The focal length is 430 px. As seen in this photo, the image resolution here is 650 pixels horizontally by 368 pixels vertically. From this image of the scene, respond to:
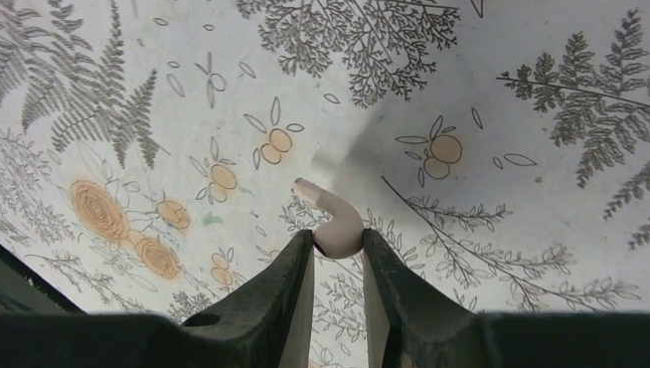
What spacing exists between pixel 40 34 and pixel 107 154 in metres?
0.058

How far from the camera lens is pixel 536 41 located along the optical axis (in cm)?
11.0

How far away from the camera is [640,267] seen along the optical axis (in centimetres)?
12.6

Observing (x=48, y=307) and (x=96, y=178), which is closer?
(x=96, y=178)

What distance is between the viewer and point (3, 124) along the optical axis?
236 millimetres

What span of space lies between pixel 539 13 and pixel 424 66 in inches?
1.28

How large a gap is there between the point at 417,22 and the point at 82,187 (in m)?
0.197

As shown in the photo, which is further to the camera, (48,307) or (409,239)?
(48,307)

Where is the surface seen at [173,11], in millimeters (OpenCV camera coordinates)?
(-53, -61, 154)

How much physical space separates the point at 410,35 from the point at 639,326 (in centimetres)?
10.7

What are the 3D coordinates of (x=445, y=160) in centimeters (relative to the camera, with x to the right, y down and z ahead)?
(3.9, -0.7, 13.7)

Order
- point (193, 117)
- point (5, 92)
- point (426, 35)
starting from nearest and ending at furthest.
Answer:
1. point (426, 35)
2. point (193, 117)
3. point (5, 92)

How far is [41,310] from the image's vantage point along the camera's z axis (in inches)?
13.36

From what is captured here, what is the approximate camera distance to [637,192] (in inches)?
4.59

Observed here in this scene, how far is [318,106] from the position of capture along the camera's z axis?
0.147m

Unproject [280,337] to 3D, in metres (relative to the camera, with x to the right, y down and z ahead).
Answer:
(-0.007, 0.025, 0.071)

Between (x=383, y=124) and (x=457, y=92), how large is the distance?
2.6 cm

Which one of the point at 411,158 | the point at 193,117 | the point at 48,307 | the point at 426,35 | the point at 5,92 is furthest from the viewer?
the point at 48,307

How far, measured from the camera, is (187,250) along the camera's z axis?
0.220 meters

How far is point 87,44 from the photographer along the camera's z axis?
0.590ft

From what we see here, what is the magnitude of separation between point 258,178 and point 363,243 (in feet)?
0.195

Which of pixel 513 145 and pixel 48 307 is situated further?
pixel 48 307

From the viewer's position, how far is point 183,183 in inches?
7.72
